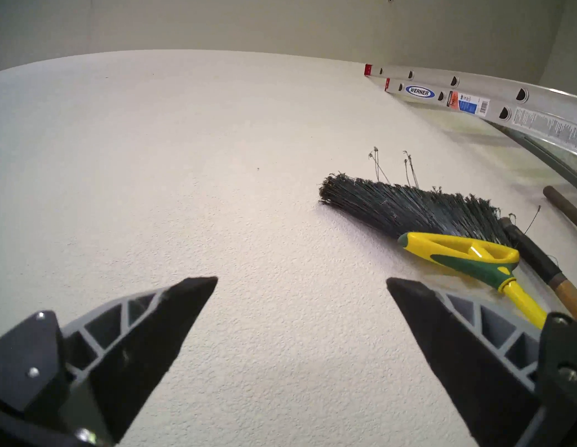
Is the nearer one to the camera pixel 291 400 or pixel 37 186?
pixel 291 400

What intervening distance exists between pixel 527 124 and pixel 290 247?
71.8cm

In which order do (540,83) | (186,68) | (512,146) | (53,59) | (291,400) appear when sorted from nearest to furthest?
(291,400), (512,146), (186,68), (53,59), (540,83)

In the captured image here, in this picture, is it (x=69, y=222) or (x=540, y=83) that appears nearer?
(x=69, y=222)

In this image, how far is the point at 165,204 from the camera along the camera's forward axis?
49.7 centimetres

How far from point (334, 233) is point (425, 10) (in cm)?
223.1

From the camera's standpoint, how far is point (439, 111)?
3.785 feet

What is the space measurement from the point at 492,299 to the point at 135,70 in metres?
1.628

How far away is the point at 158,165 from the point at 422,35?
7.407ft

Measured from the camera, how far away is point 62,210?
45.5cm

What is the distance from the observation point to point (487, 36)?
1.828 meters

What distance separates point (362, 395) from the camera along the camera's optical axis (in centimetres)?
28.8

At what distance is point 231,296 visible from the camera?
0.371 m

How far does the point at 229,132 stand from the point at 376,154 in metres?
0.425

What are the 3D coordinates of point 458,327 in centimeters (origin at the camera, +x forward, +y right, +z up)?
(7.2, 4.9, -3.1)

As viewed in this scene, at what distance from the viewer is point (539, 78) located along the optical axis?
6.904 feet

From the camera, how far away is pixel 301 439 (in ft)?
0.826

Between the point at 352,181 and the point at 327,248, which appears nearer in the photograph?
the point at 327,248

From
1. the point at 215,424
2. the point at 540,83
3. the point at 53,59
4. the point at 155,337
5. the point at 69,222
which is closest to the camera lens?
the point at 155,337

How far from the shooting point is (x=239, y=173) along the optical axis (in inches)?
23.50

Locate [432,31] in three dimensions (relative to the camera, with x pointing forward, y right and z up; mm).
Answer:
(1803, 1127, 1501)

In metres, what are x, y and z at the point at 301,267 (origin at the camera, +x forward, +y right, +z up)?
(0.419, 0.021, -0.068)

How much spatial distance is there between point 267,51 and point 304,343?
6.679 feet
